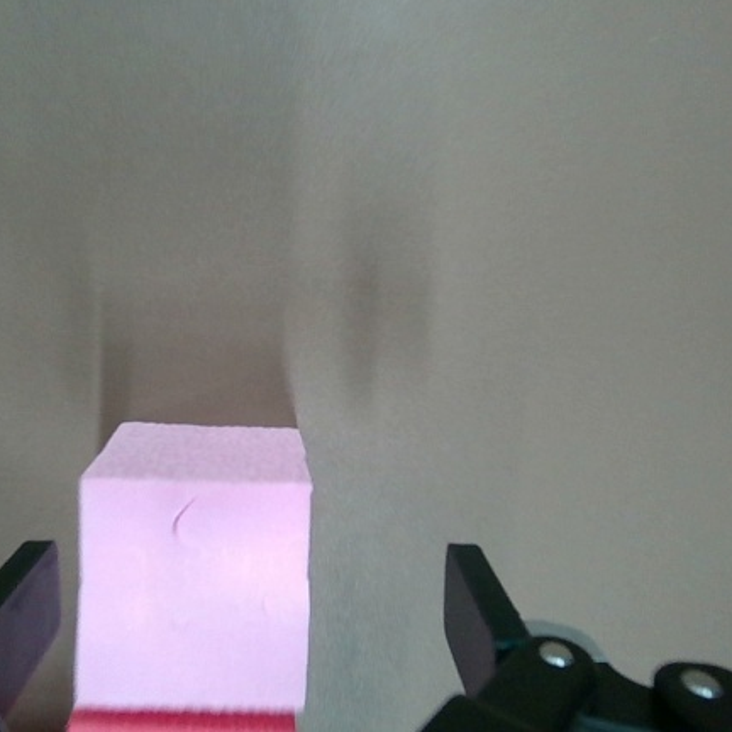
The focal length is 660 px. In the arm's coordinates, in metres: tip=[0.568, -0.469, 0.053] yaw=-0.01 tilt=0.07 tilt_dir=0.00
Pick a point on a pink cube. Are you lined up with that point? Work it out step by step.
Pink cube: pixel (195, 571)
Where the gripper would land: (252, 580)
Gap right in the image ~ -0.012 m
Gap up in the image ~ 0.008 m
Image right, in the arm's axes = (cos(yaw), sin(yaw)) = (cos(-0.01), sin(-0.01)) = (1.000, -0.010)
Image up, in the arm's axes = (-sin(yaw), cos(yaw)) = (0.010, 1.000)
Move = gap right * image right + gap up * image up = -0.012 * (1.000, -0.010) + 0.008 * (0.010, 1.000) = (-0.012, 0.008) m
Goal = tip + move = (0.568, -0.469) + (-0.012, 0.008) = (0.556, -0.461) m
Distance to move = sqrt((-0.012)**2 + 0.008**2) = 0.014 m
Lined up (within 0.02 m)? 0.014 < 0.02, so yes
